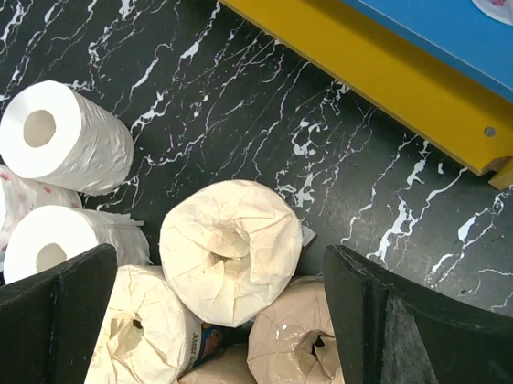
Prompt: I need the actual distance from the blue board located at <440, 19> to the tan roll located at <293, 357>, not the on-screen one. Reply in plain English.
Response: The tan roll located at <293, 357> lies at a distance from the blue board located at <440, 19> of about 256 mm.

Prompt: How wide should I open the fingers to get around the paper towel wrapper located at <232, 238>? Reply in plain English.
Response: To grasp the paper towel wrapper located at <232, 238>, the gripper must open about 111 mm.

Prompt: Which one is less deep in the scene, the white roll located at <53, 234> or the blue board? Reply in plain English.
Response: When the white roll located at <53, 234> and the blue board are compared by distance to the camera, the closer is the blue board.

